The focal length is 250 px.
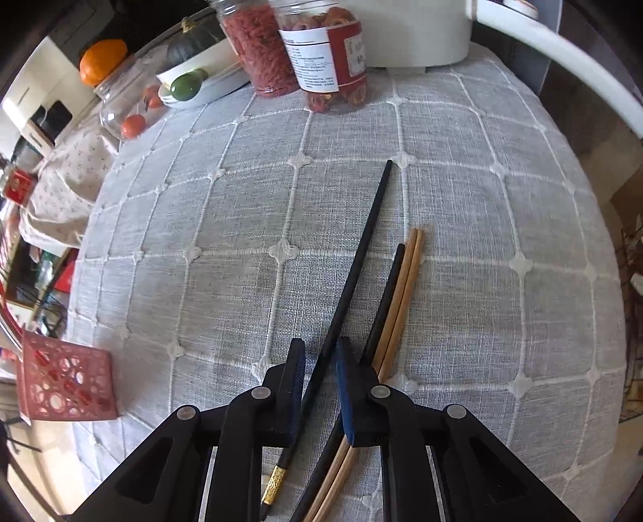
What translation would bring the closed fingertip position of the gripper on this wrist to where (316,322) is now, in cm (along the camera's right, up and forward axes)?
(-0.5, 1.5, 0.2)

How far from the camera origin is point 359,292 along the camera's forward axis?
0.428 feet

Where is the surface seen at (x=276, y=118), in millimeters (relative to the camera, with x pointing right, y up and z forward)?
(-42, 146, 182)

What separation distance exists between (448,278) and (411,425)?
8.5cm

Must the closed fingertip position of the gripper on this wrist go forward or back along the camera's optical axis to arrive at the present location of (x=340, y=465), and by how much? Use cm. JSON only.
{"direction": "back", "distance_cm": 2.5}

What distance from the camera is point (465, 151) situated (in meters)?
0.14

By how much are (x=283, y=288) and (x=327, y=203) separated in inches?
2.31

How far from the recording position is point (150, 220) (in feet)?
0.60

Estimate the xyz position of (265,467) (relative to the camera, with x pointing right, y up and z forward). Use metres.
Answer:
(-0.034, -0.108, 0.112)

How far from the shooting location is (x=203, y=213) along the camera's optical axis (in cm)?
16.8

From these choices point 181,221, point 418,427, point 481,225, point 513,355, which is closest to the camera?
point 418,427

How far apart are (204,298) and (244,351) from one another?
46mm

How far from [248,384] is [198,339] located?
0.150 feet

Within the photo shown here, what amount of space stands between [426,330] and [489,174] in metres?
0.12

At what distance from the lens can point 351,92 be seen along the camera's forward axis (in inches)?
5.91

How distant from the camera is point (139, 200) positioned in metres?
0.20

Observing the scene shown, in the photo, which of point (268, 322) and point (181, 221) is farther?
point (181, 221)

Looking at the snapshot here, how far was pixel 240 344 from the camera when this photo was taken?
136 mm

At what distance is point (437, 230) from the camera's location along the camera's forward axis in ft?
0.42

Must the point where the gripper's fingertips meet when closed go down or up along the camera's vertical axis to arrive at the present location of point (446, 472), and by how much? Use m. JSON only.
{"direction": "down", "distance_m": 0.017}

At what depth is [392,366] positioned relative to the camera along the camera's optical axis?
0.12m

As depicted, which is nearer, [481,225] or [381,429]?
[381,429]

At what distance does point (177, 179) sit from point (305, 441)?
0.775 feet

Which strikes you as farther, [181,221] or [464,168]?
[181,221]

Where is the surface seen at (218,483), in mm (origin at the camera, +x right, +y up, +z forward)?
(-25, -47, 40)

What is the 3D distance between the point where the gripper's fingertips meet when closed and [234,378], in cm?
5.7

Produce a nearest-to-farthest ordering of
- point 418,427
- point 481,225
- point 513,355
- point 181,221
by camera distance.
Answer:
point 418,427
point 513,355
point 481,225
point 181,221
